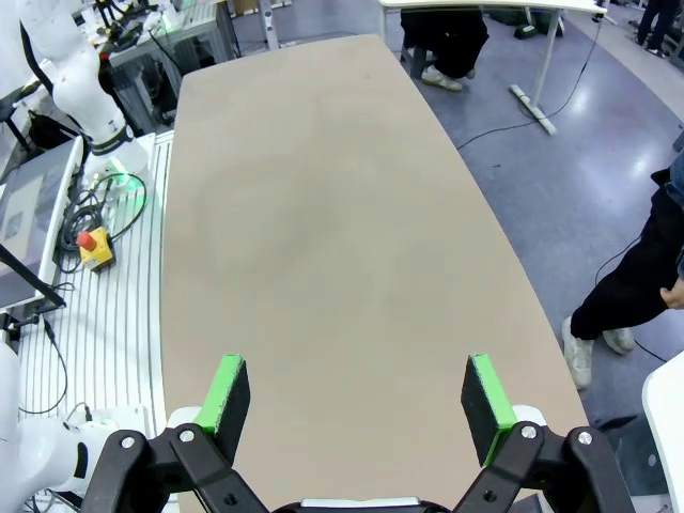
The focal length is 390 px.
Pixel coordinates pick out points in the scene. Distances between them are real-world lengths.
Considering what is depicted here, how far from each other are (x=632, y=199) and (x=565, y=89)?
1.049 meters

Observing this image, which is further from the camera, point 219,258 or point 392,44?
point 392,44

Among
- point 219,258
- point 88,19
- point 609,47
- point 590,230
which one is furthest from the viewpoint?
point 609,47

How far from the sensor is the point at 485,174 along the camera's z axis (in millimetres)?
1881

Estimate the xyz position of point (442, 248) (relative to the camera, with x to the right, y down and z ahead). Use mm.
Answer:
(163, -27, 625)

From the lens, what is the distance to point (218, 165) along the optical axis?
769mm

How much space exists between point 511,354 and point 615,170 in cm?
201.5

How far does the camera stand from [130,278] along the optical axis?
2.660 ft

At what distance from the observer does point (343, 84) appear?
2.903 feet

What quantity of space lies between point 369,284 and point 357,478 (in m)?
0.288

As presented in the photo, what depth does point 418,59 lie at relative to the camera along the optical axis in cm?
217.5

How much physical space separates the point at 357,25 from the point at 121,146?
271.8cm

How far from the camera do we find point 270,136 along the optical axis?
0.802m

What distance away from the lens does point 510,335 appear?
54.0 cm

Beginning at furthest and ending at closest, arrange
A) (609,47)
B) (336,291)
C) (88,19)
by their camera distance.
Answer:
(609,47)
(88,19)
(336,291)

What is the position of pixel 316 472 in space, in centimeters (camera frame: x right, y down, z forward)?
(-3.6, 27.4, 46.1)

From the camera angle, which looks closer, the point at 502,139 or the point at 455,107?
the point at 502,139

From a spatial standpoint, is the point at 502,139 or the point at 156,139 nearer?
the point at 156,139

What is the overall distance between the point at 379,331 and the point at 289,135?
0.478 meters

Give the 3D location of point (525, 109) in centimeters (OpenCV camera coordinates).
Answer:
(115.7, -99.4, 215.5)

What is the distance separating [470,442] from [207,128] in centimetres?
83.7

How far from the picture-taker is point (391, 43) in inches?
102.65

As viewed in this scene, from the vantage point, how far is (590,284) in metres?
1.507
